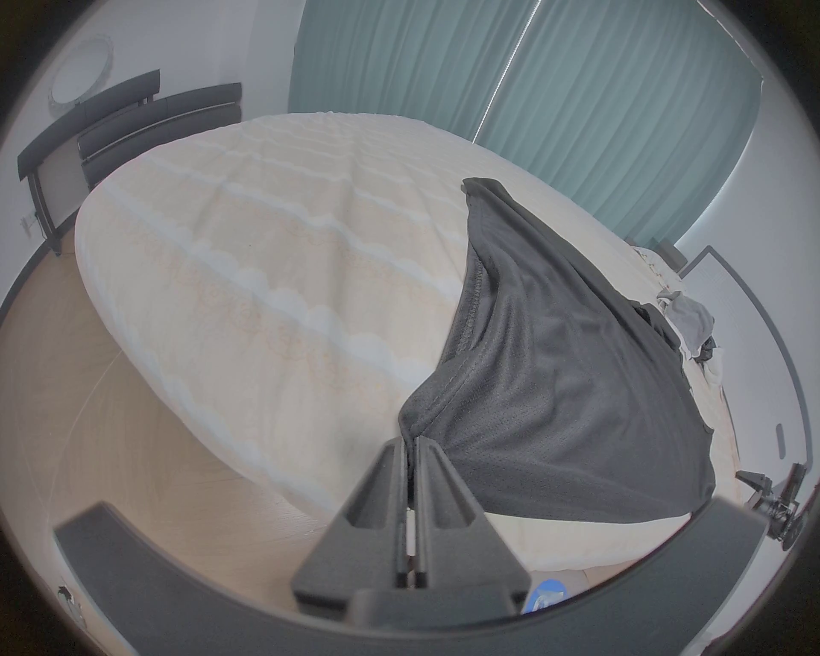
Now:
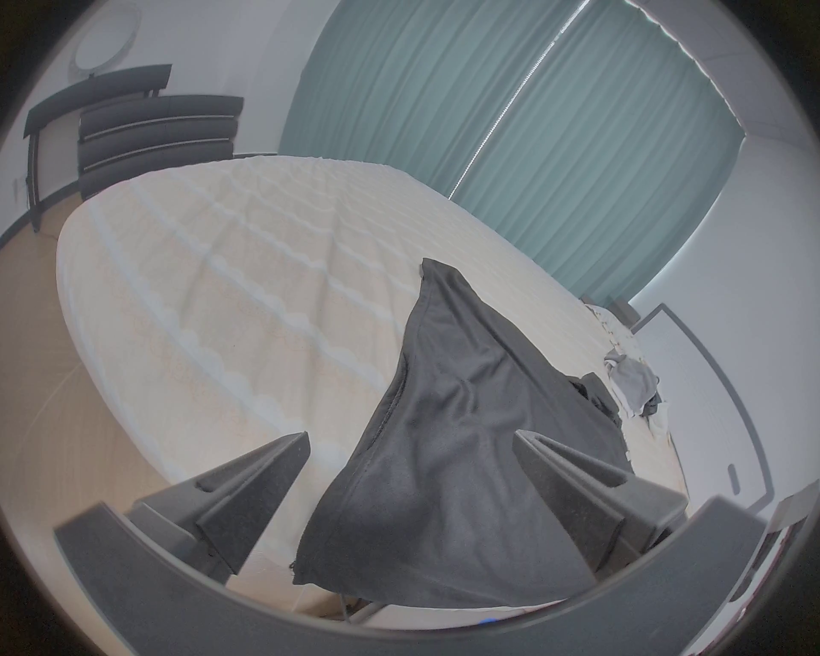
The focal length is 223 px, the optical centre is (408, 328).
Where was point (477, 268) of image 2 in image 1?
[515, 194]
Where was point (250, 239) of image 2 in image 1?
[266, 168]
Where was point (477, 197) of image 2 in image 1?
[502, 139]
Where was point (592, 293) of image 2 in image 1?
[635, 236]
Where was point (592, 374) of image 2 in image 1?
[650, 305]
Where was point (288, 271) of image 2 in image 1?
[309, 185]
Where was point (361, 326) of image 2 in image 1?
[397, 226]
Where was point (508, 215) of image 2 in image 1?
[538, 155]
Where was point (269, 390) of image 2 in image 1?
[288, 282]
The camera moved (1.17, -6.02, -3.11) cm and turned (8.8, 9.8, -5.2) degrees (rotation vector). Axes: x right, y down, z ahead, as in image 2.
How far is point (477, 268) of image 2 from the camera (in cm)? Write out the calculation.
In image 1: (515, 194)
Lens distortion: too large to triangulate
Depth ≈ 52.7 cm
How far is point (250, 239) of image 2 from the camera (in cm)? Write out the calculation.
In image 1: (266, 168)
Lens distortion: too large to triangulate
Depth ≈ 21.9 cm
